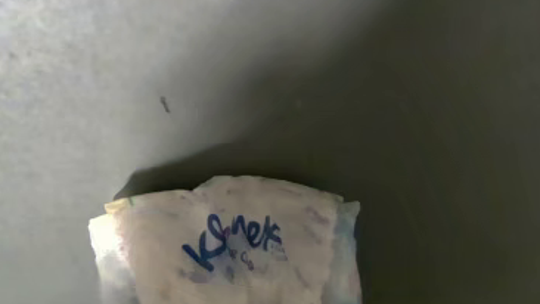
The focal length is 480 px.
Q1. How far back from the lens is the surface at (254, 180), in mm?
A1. Along the camera's viewing axis, the surface at (254, 180) is 87 mm out.

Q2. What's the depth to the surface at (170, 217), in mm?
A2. The surface at (170, 217) lies at roughly 76 mm from the camera.

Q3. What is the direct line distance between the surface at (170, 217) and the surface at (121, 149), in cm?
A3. The actual distance between the surface at (170, 217) and the surface at (121, 149) is close to 1.7 cm.

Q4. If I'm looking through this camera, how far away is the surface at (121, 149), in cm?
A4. From the lens, the surface at (121, 149) is about 8.4 cm away.

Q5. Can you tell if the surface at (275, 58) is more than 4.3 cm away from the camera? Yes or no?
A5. yes

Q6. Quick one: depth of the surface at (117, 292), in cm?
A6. From where the picture was taken, the surface at (117, 292) is about 7.2 cm away.

